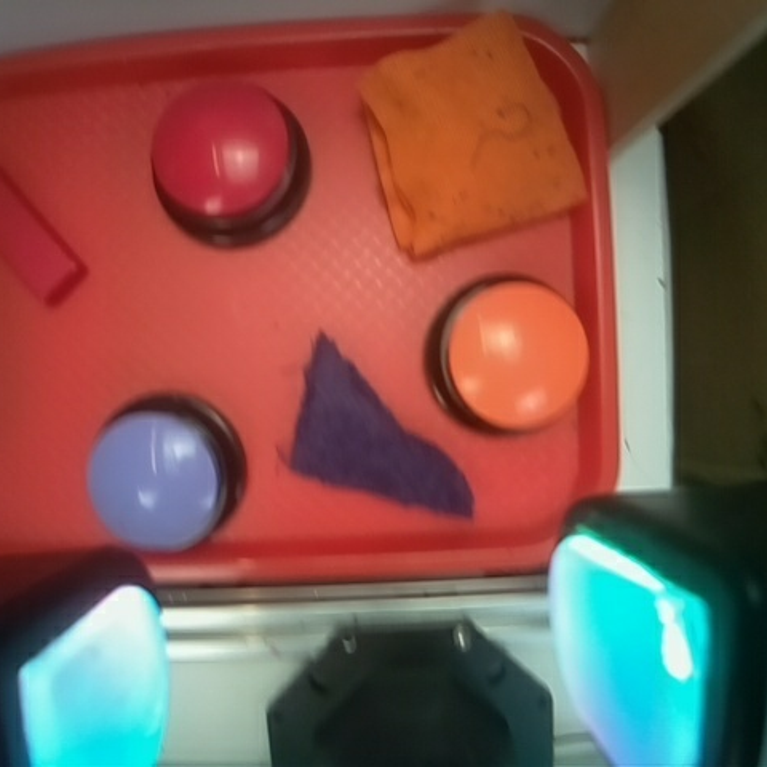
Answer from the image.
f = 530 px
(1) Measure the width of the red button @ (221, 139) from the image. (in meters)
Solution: 0.070 m
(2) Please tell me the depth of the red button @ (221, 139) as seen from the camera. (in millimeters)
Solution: 251 mm
